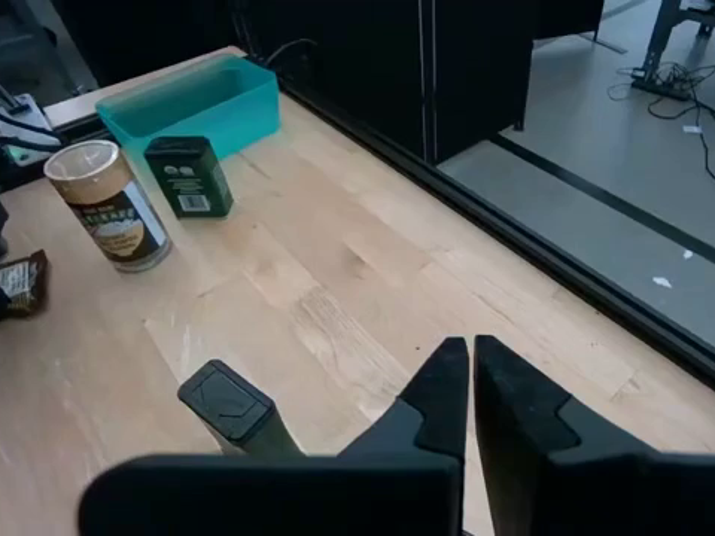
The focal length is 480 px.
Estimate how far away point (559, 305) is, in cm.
41.3
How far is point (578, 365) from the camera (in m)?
0.374
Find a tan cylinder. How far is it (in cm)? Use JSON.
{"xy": [88, 171], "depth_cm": 40.3}
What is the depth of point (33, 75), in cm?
237.6
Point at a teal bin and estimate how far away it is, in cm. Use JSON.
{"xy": [148, 112], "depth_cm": 59.5}
